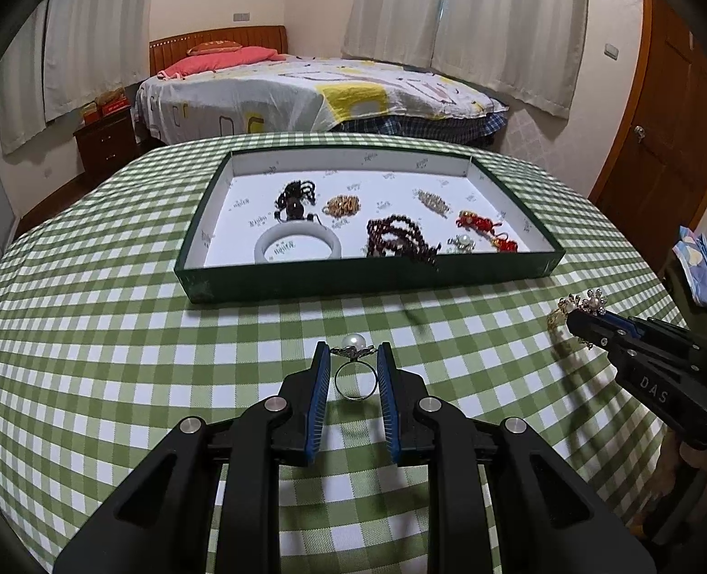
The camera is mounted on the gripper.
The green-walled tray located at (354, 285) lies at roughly 19.2 cm from the camera.
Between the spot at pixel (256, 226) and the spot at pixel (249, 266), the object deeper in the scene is the spot at pixel (256, 226).
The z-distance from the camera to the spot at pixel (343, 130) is 52.5 cm.
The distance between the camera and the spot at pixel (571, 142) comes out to 110.0 cm.
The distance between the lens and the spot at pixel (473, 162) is 34.0 cm.
